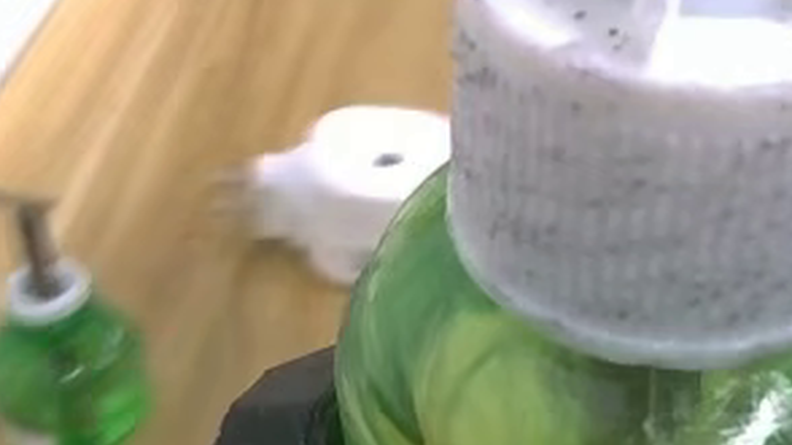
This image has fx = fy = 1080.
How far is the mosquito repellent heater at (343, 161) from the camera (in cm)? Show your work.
Real size ≈ 6.2 cm
Edges: (282, 243), (386, 106)
Apparent size = √((386 - 282)² + (243 - 106)²) = 172 px
Depth = focal length × real size / apparent size = 1080 × 6.2 / 172 = 38.9 cm
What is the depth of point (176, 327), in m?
0.345
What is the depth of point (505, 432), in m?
0.062
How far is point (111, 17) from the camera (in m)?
0.493
